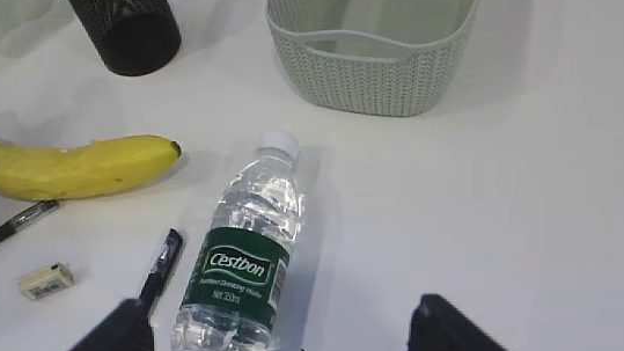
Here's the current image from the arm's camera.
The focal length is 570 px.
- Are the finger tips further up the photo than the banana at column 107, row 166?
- no
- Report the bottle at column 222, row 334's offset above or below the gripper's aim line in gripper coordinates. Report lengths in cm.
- down 14.1 cm
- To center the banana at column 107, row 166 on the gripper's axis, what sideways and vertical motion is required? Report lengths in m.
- left 0.127 m / down 0.091 m
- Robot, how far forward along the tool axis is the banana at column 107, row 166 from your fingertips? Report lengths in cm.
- around 31.7 cm
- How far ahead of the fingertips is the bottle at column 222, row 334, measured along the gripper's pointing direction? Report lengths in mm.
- around 172 mm
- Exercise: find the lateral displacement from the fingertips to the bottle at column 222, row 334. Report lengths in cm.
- left 2.9 cm
